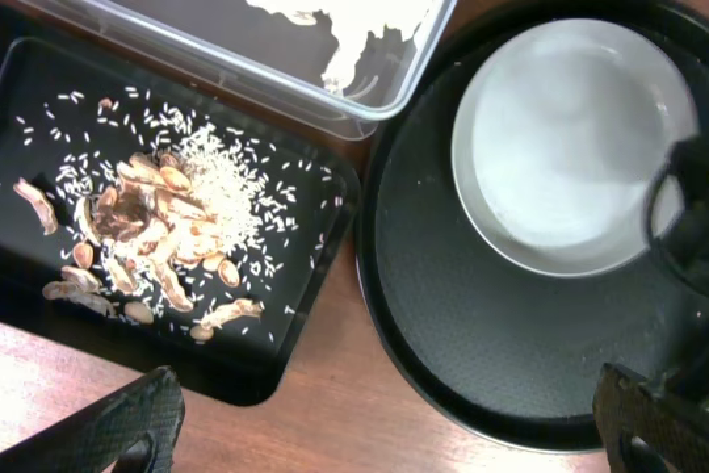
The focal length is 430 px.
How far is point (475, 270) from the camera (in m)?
0.342
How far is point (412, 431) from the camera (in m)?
0.352
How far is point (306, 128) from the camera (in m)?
0.313
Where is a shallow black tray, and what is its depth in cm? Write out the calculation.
Location: (229, 368)
Edge pixels: (63, 342), (174, 83)
Size in pixels = √((174 − 63)² + (342 − 83)²) = 282 px
Actual size ≈ 19.5 cm
Depth = focal length × actual size / size in pixels = 430 × 19.5 / 282 = 29.7 cm
